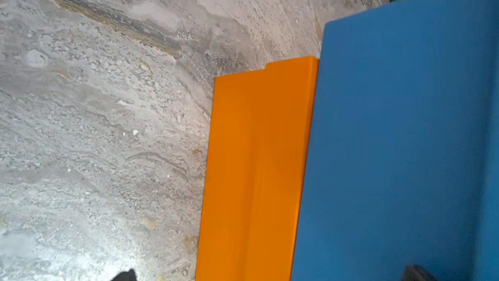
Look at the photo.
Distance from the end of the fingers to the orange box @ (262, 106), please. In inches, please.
4.0 inches

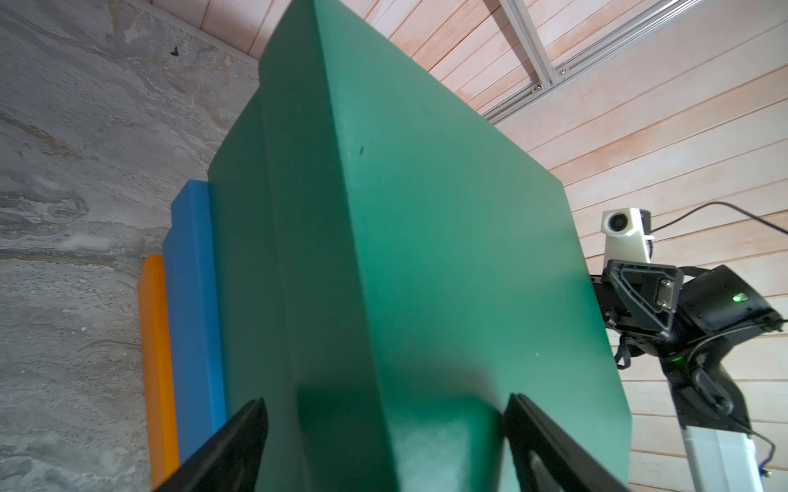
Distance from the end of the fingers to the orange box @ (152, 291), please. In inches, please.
9.4 inches

